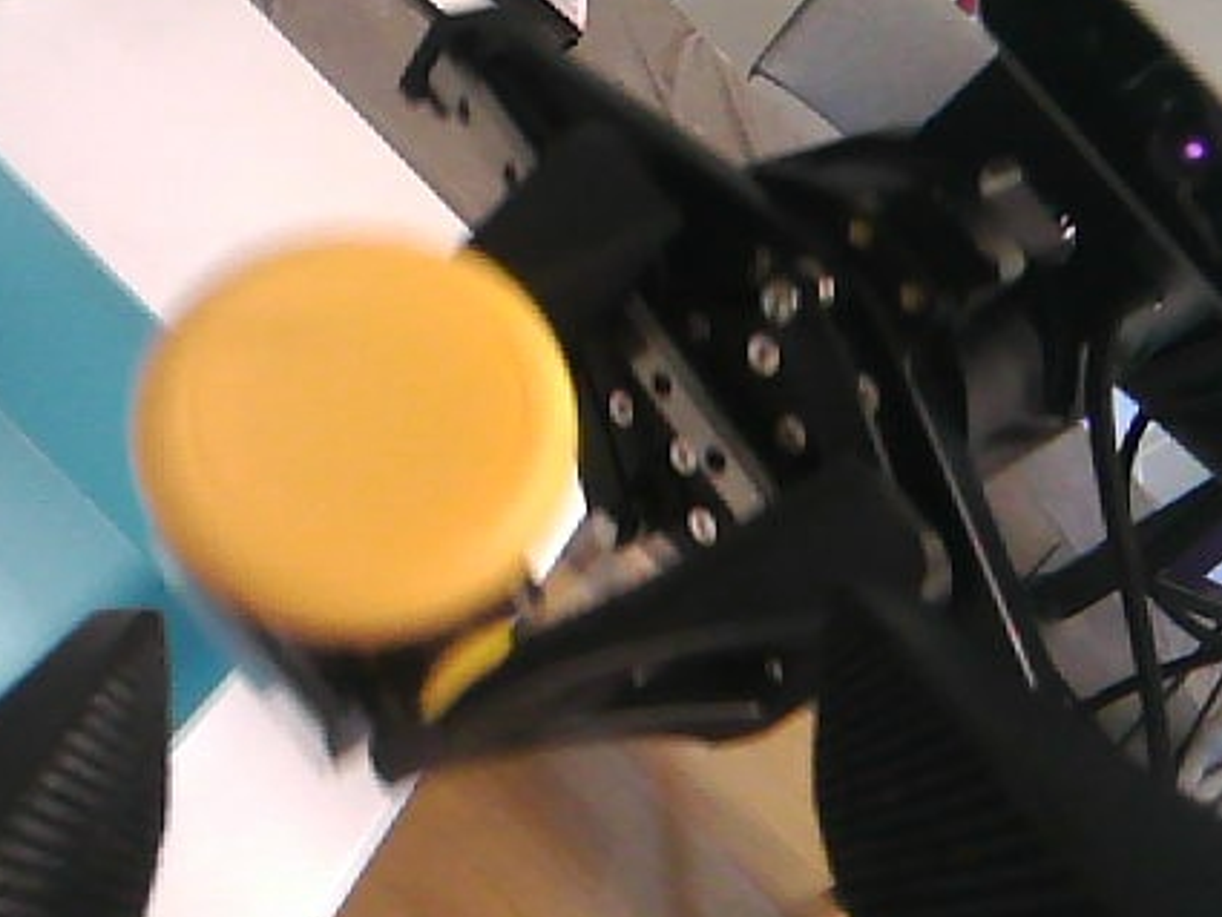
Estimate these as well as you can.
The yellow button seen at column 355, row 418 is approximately 5 centimeters in width.
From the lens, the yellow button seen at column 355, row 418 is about 17 centimeters away.
